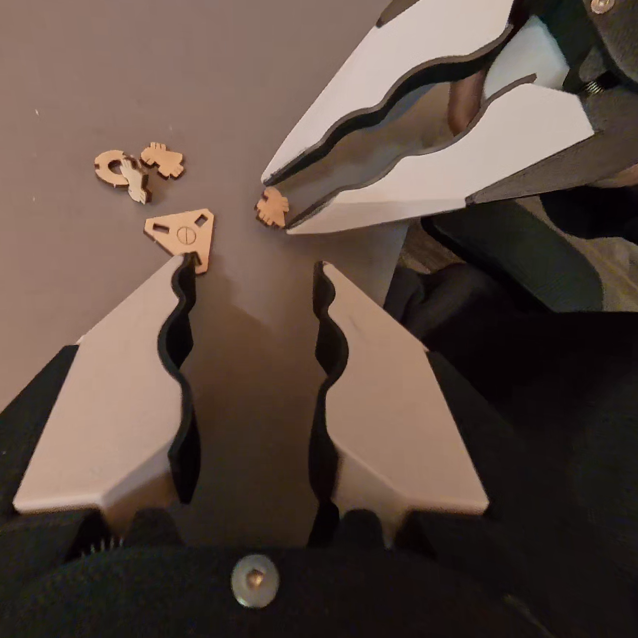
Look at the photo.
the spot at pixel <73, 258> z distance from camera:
0.129 m
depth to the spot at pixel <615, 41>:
0.130 m
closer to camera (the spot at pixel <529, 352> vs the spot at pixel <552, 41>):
The spot at pixel <552, 41>
